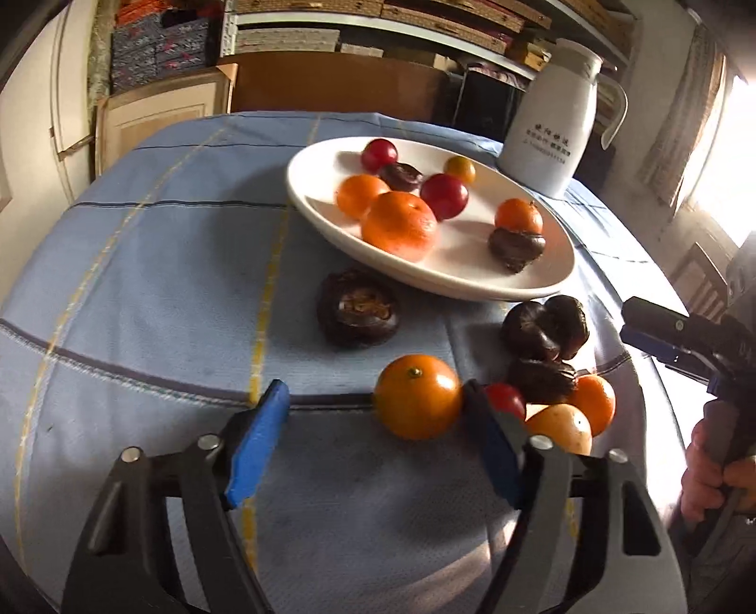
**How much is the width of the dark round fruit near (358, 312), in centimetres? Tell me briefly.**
Probably around 4.1 cm.

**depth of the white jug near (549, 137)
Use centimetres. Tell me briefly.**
It's about 33.7 cm away.

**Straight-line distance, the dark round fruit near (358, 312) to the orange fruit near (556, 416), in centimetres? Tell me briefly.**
10.8 cm or so.

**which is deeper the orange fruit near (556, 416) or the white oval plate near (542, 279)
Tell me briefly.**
The white oval plate lies farther out.

